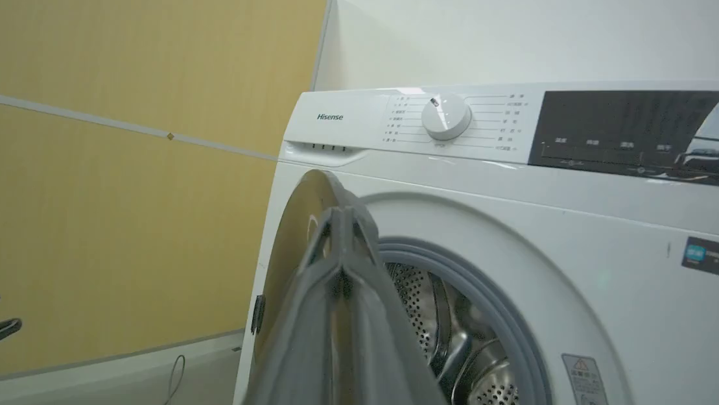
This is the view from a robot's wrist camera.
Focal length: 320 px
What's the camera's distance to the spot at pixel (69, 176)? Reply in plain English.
In this image, the depth of the spot at pixel (69, 176) is roughly 72.3 cm.

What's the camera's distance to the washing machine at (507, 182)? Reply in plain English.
In this image, the depth of the washing machine at (507, 182) is roughly 35.3 cm.

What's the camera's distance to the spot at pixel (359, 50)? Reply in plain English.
In this image, the depth of the spot at pixel (359, 50) is roughly 114.7 cm.

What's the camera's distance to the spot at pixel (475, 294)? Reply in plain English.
In this image, the depth of the spot at pixel (475, 294) is roughly 37.5 cm.

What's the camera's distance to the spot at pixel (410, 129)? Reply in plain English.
In this image, the depth of the spot at pixel (410, 129) is roughly 43.1 cm.

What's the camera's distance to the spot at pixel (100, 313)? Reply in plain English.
In this image, the depth of the spot at pixel (100, 313) is roughly 84.4 cm.

